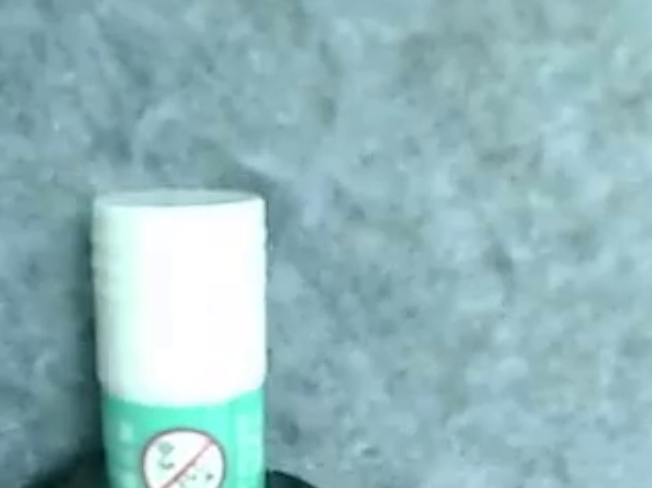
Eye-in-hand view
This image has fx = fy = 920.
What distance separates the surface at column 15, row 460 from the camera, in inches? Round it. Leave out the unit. 5
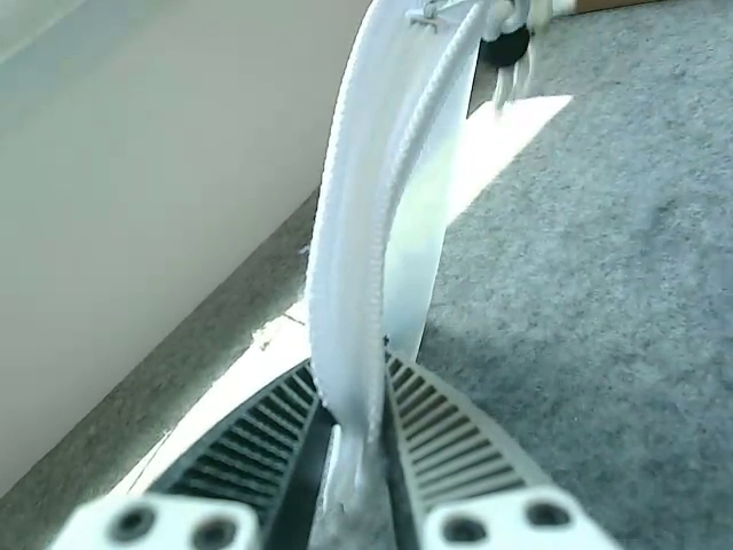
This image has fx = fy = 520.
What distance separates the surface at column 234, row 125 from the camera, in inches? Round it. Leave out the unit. 19
